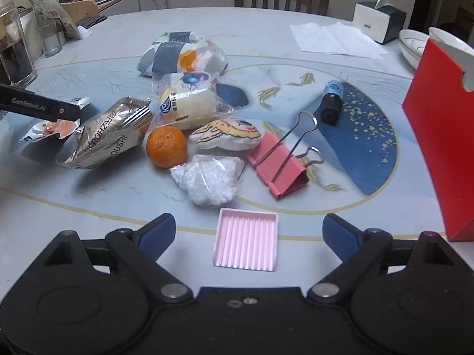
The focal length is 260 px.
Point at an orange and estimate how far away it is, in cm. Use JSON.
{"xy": [166, 147], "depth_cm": 20.3}
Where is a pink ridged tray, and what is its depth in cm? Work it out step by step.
Pixel: (246, 240)
Endpoints: (216, 237), (278, 242)
Size in the image = √((278 - 216)² + (242 - 237)²) = 62 px
Actual size ≈ 4.4 cm
Depth = focal length · actual size / size in the image = 260 · 4.4 / 62 = 18.5 cm
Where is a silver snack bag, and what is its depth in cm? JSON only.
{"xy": [108, 137], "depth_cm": 19.4}
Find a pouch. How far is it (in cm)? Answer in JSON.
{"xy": [39, 137], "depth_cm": 22.4}
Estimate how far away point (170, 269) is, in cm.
15.9
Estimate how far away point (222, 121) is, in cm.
21.8
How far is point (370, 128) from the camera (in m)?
0.272
